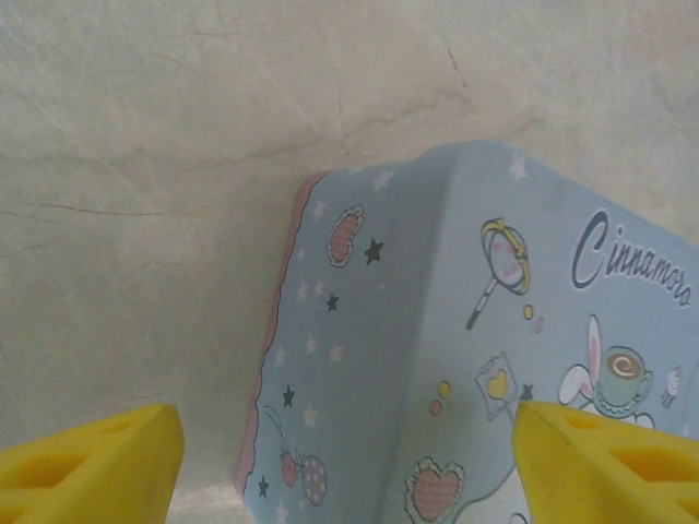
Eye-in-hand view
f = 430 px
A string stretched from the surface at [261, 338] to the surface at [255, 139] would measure 68 millimetres.
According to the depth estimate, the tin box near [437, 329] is 82 millimetres from the camera.
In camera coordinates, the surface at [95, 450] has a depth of 70 millimetres.
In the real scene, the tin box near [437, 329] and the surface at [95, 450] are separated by 63 millimetres, point to point.
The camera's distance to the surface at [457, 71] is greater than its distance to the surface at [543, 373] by 83 millimetres.
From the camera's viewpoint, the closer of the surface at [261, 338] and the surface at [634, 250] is the surface at [634, 250].
